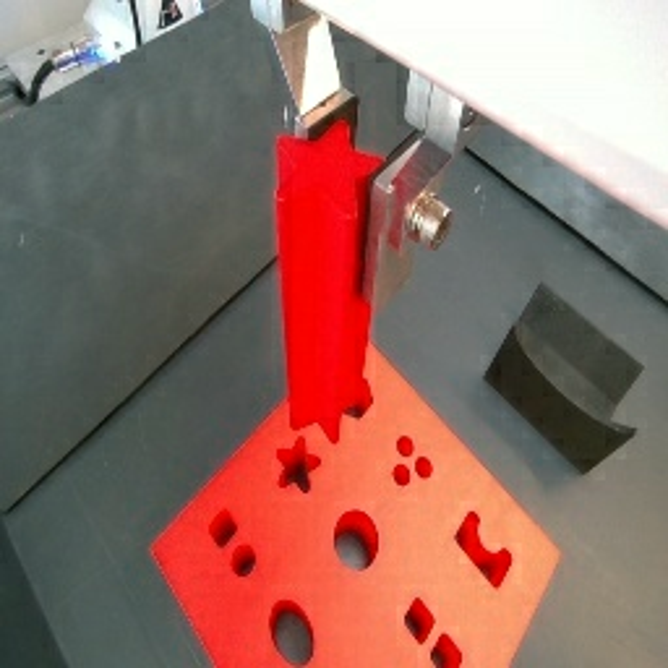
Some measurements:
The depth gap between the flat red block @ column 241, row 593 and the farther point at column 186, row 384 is 0.124 m.
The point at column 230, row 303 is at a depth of 0.471 m.
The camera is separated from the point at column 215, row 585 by 0.302 m.
